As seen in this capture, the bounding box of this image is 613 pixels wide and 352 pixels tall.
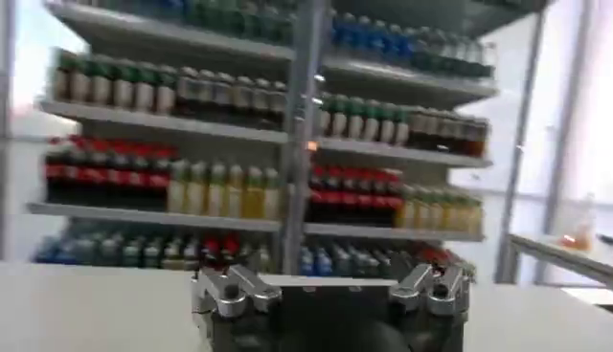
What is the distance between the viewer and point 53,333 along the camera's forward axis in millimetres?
344

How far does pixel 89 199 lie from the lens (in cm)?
113.8

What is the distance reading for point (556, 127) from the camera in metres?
2.35

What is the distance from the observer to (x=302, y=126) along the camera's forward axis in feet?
3.88

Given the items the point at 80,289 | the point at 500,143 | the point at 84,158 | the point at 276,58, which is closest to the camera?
the point at 80,289

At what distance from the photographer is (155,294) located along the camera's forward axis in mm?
455

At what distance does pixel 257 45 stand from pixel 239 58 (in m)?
0.13

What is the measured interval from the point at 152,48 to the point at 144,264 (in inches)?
35.51

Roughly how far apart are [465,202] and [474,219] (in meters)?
0.10

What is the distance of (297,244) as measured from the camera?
47.86 inches

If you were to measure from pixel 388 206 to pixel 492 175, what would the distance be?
131.7 centimetres

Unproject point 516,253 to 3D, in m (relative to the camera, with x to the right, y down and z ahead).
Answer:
(0.883, 0.307, 1.323)

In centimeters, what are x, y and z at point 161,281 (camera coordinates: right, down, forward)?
(-23.0, 16.0, 49.7)

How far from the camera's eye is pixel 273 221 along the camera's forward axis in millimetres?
1263

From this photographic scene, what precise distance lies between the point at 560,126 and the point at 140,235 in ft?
9.42

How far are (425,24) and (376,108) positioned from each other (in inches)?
25.74

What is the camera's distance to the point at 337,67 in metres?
1.33

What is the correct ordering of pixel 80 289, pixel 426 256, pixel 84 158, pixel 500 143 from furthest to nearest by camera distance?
pixel 500 143
pixel 426 256
pixel 84 158
pixel 80 289

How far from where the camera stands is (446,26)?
1648 mm

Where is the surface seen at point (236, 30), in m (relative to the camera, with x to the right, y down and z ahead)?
(-0.288, -0.608, 1.275)

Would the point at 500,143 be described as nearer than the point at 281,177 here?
No

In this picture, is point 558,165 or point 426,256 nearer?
point 426,256

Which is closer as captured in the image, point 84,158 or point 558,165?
point 84,158
